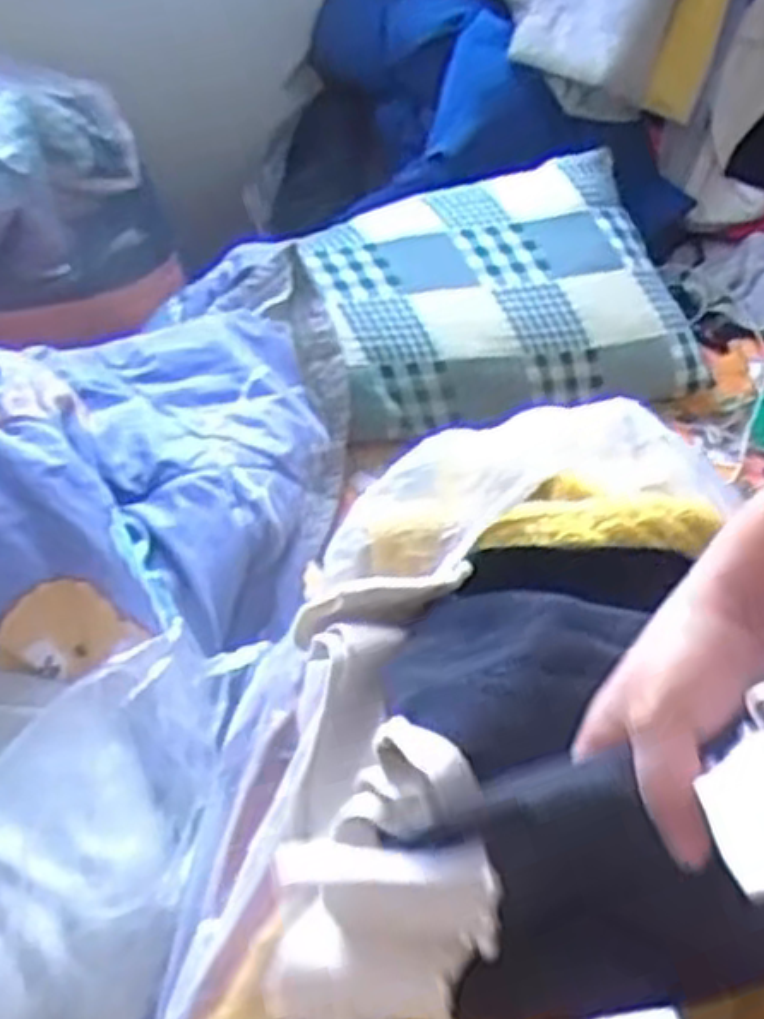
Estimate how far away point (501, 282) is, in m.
1.19
